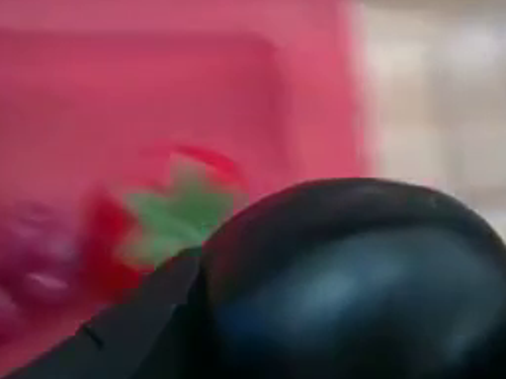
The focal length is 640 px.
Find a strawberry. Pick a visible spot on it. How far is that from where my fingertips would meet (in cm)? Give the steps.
Where the fingertips would meet: pixel (361, 271), depth ≈ 11.0 cm
Strawberry: pixel (153, 216), depth ≈ 22.1 cm
Forward = object depth − fingertip depth = 22.1 − 11.0 = 11.1 cm
Right of the fingertips ≈ -6.1 cm
Down from the fingertips ≈ 0.0 cm
Total distance = √(forward² + right² + down²) = √(11.1² + (-6.1)² + 0.0²) = 12.7 cm
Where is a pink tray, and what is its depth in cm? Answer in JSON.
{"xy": [131, 38], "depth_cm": 29.7}
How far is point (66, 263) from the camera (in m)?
0.237
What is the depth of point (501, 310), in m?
0.083
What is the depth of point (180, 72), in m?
0.301
